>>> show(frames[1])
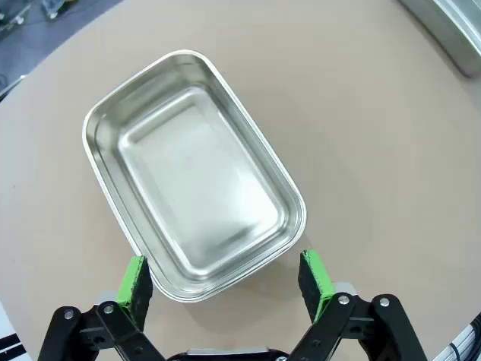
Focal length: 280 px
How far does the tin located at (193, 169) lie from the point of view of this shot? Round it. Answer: 0.25 metres.
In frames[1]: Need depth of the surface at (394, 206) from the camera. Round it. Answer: 0.24 metres.
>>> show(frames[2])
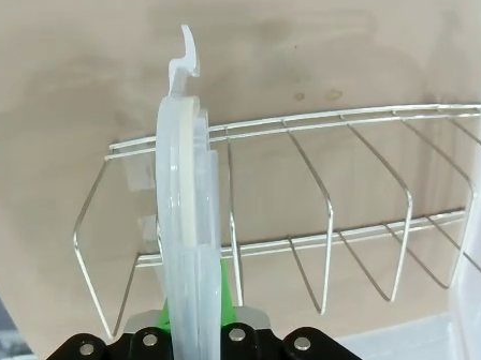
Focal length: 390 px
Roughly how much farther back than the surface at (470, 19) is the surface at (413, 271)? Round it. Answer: 0.08 metres.
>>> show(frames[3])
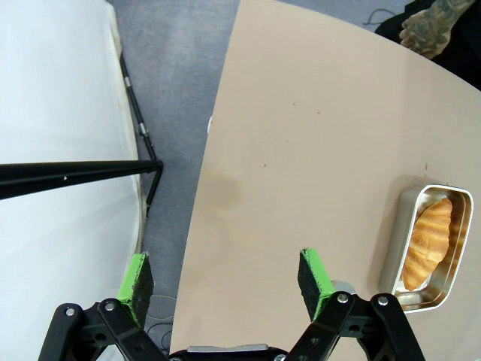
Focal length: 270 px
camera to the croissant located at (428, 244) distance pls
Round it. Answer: 0.31 metres.
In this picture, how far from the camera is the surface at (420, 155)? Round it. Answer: 0.34 metres.
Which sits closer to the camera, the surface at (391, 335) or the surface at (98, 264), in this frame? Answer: The surface at (391, 335).
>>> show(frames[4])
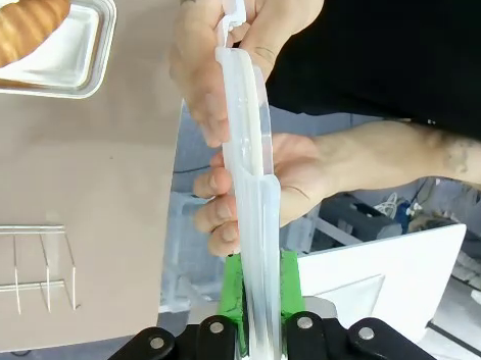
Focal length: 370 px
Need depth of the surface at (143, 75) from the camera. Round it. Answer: 0.48 metres.
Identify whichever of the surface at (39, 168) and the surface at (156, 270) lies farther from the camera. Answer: The surface at (156, 270).
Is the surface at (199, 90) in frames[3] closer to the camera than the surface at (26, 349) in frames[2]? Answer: Yes.
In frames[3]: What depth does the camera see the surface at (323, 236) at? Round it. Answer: 0.35 metres.
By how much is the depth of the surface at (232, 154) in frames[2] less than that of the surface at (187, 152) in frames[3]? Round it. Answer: 1.07 metres.
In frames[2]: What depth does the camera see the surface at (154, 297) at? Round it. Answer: 0.29 metres.
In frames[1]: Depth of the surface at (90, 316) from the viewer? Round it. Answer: 0.09 metres.
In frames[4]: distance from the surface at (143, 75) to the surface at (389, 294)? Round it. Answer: 1.17 metres.
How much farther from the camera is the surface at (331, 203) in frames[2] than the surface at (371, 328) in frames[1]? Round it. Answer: 0.18 metres.
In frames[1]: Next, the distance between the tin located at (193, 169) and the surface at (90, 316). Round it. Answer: 0.18 metres.
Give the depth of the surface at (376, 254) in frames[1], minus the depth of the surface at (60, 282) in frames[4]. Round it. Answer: -0.25 metres.
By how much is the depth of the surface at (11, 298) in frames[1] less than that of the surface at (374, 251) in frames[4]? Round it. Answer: 0.81 metres.
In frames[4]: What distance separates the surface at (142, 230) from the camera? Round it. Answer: 0.54 metres.
